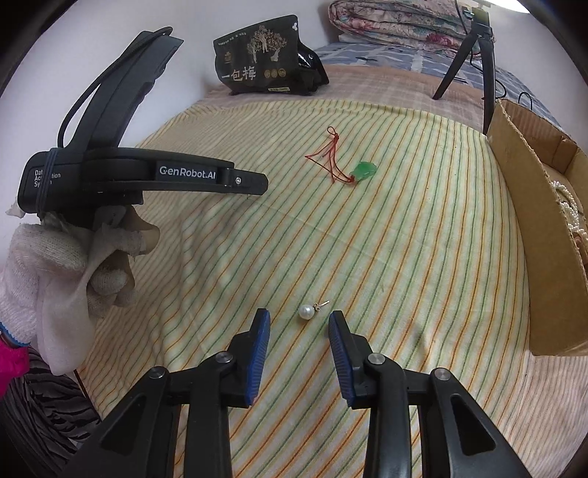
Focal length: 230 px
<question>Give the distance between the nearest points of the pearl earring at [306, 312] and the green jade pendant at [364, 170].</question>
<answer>Roughly 10.3 centimeters</answer>
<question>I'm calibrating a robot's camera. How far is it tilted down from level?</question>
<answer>Roughly 54 deg</answer>
